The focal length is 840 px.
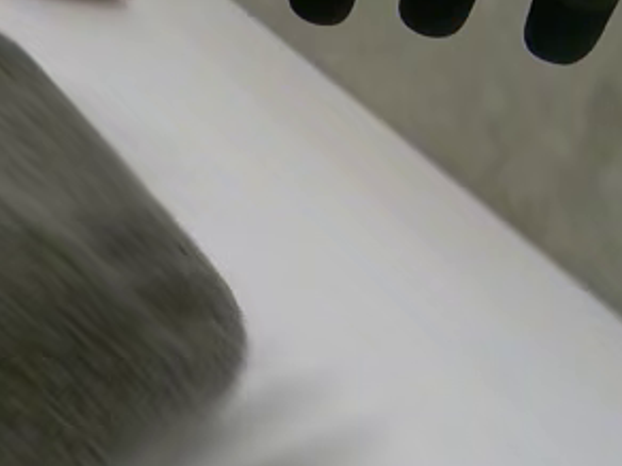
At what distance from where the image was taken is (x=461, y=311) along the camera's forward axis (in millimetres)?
473

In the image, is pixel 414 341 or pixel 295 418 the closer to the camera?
pixel 295 418

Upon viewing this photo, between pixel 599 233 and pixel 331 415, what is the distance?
40.2cm

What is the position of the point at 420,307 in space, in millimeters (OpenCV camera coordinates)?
(55, 39, 447)

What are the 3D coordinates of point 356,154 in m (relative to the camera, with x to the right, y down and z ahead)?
(0.030, -0.054, 0.611)

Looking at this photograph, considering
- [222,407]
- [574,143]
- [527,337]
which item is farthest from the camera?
[574,143]

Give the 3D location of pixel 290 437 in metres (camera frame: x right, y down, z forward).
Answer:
(-0.007, 0.072, 0.292)

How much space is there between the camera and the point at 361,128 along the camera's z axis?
0.676 metres

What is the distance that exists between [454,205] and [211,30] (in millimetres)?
230

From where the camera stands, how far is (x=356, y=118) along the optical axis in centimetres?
70.0

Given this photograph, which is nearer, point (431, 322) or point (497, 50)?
point (431, 322)

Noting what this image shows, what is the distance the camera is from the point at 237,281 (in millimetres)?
359

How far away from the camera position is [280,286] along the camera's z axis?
1.242 ft

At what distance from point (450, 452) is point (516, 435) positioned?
57 millimetres

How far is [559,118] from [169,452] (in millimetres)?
496

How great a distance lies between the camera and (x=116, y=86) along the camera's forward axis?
1.512ft

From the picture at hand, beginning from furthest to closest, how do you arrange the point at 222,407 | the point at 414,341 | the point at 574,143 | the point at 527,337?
the point at 574,143, the point at 527,337, the point at 414,341, the point at 222,407

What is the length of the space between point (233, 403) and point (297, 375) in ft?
0.141

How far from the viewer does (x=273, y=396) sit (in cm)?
30.5

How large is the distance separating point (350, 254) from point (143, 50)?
0.197 m

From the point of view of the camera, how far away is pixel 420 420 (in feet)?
1.155

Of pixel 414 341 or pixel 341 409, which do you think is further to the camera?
pixel 414 341

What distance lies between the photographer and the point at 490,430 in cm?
37.8
